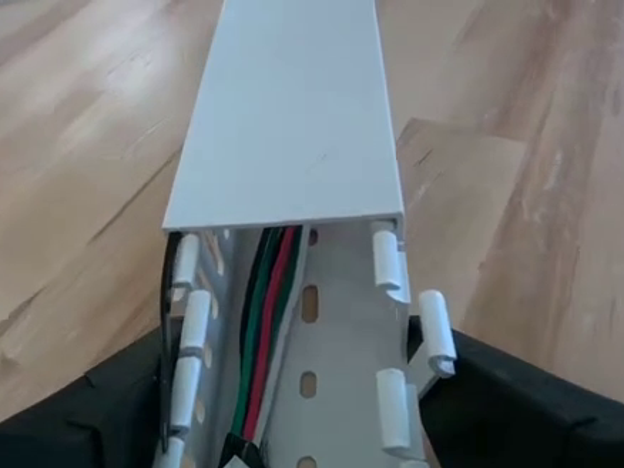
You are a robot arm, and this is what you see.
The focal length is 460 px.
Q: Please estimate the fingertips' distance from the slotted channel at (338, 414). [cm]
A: 2.2
